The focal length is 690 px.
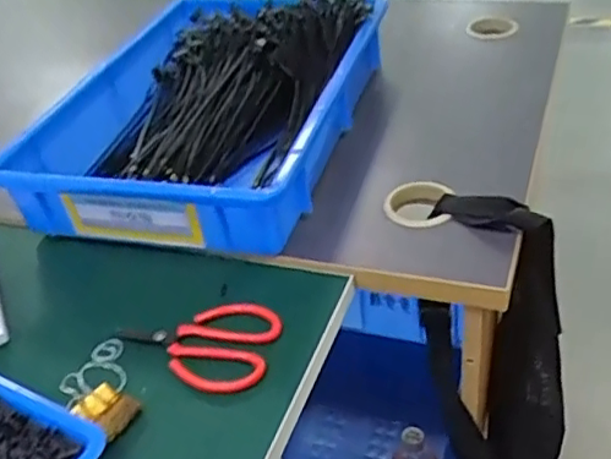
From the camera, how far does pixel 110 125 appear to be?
0.818 m

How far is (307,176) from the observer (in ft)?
2.069

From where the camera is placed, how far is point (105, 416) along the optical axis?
0.489 m

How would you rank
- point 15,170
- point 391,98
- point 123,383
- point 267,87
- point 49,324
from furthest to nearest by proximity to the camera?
point 391,98 > point 267,87 > point 15,170 > point 49,324 > point 123,383

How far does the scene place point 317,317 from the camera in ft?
1.905

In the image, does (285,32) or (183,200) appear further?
(285,32)

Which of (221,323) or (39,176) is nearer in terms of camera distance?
(221,323)

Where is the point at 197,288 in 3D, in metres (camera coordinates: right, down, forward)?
(-0.094, 0.051, 0.610)

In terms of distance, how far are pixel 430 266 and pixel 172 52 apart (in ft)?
1.458

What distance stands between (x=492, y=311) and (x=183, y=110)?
15.48 inches

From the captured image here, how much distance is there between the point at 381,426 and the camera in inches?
47.57

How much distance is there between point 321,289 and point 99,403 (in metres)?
0.201

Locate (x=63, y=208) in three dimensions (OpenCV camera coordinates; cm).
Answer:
(-22.1, -1.9, 64.7)

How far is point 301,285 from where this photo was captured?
1.953 feet

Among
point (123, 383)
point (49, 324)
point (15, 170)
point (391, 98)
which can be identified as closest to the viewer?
point (123, 383)

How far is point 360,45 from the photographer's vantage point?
2.237 ft

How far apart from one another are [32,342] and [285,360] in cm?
20.8

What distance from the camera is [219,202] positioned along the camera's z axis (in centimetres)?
58.0

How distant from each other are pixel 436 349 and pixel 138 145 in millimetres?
372

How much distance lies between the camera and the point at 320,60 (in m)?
0.785

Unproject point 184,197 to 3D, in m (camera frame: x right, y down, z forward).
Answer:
(-0.101, -0.027, 0.590)

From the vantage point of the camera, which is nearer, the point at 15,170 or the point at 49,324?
the point at 49,324

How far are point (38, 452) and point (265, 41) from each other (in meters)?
0.544
